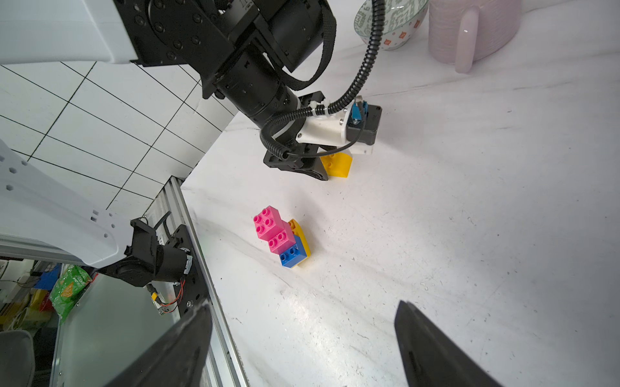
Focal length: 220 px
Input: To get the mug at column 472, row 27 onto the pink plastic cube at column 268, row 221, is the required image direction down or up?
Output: down
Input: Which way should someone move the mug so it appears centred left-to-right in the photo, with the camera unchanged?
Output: left
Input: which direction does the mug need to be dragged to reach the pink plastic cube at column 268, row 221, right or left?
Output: left
